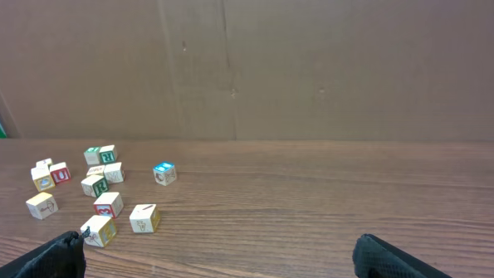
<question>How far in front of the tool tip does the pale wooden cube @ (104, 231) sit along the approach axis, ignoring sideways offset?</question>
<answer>About 8.4 inches.</answer>
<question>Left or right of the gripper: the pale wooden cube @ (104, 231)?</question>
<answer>Left.</answer>
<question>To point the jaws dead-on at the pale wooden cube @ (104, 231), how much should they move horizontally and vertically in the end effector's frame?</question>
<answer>Left by 6.6 inches and down by 7.2 inches.</answer>
